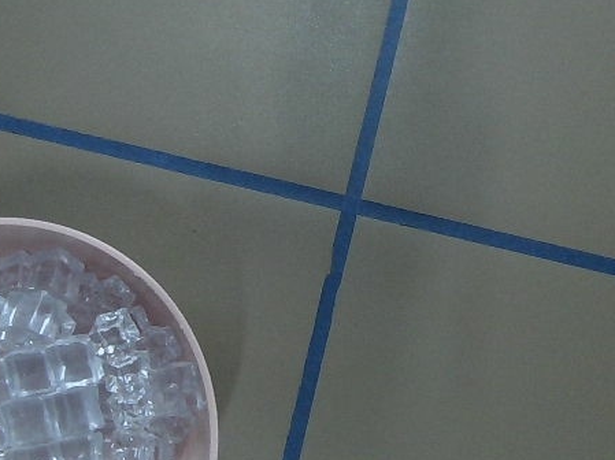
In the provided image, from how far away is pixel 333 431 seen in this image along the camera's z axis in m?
0.38

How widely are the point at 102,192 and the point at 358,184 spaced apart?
6.23 inches

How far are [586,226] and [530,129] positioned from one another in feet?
0.23

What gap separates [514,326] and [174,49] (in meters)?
0.27

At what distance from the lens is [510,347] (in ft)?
1.28

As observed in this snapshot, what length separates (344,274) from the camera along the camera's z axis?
0.39 metres

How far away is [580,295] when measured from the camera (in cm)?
39.8

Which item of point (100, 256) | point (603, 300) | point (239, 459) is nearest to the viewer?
point (100, 256)

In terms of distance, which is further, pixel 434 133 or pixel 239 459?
pixel 434 133

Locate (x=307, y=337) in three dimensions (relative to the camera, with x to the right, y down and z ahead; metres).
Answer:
(0.000, 0.066, 0.384)

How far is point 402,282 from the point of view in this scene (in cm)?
39.2

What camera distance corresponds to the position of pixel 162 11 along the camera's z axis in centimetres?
40.1

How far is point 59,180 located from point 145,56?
0.308 ft

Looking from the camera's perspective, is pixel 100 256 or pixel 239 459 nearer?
pixel 100 256

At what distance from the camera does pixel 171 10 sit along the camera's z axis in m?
0.40

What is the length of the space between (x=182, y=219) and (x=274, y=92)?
0.321 feet

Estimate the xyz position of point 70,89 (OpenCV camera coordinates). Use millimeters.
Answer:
(-148, -88, 392)

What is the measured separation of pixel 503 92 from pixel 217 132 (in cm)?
18.0

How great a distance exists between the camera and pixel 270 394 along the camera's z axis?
37.8 centimetres

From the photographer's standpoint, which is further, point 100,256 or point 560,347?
point 560,347

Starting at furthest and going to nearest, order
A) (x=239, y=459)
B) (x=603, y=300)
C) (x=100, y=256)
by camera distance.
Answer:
(x=603, y=300) > (x=239, y=459) > (x=100, y=256)

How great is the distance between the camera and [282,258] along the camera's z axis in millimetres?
388

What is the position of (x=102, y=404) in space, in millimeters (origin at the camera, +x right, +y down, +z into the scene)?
(-106, 90, 317)
